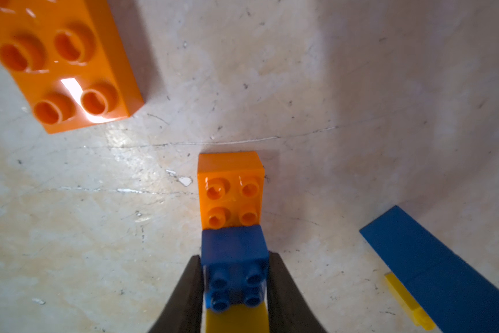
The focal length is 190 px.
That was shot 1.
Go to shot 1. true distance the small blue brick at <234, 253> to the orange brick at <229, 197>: 2.3 centimeters.
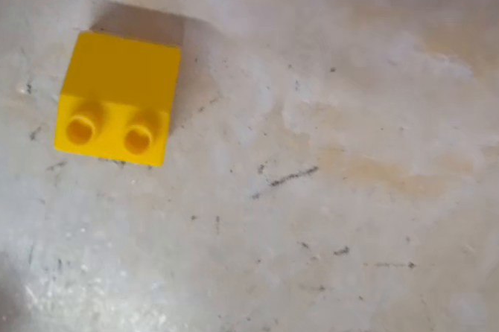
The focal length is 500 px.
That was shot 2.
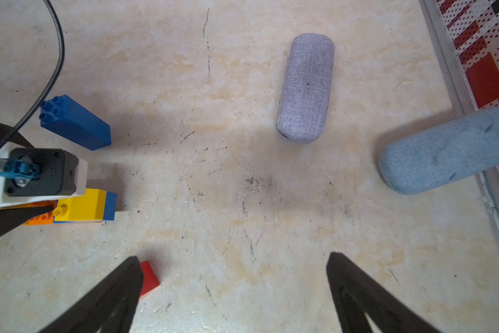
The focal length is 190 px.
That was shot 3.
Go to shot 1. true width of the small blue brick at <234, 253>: 2.8 centimeters.
